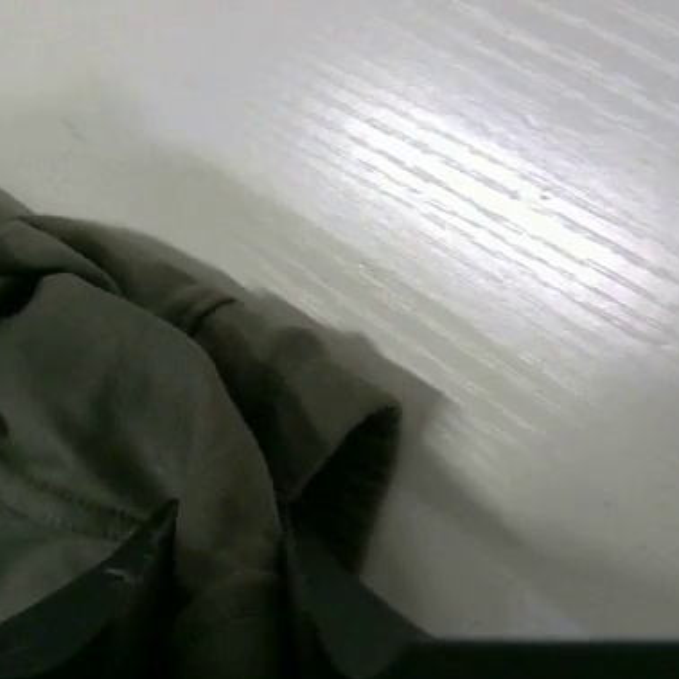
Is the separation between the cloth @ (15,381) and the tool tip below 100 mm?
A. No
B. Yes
B.
